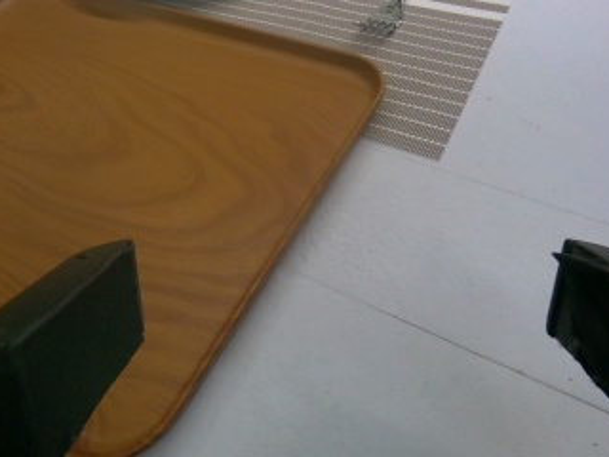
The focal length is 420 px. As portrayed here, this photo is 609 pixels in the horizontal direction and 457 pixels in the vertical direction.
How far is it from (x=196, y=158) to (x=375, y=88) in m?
0.120

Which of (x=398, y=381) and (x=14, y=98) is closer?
(x=398, y=381)

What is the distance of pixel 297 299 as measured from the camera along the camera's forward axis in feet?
0.644

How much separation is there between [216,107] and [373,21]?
142mm

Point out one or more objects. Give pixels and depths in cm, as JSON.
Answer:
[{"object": "tray", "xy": [94, 143], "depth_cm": 26.2}, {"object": "fork", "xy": [381, 21], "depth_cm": 31.2}]

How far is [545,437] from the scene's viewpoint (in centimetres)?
15.9

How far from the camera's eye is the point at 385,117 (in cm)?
25.6

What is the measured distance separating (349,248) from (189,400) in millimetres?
100

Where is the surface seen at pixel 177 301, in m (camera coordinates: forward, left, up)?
(0.198, 0.060, -0.035)

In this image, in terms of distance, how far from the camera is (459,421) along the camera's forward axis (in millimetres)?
164

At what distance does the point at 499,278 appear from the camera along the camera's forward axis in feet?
0.638

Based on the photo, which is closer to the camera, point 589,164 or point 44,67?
point 589,164

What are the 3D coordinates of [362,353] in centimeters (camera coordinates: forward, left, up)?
(18.1, -2.5, -5.4)

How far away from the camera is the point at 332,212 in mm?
221

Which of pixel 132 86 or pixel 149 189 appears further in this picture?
pixel 132 86

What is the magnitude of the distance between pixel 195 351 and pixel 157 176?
0.110m

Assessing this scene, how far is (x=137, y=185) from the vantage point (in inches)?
9.43

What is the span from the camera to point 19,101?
292 mm
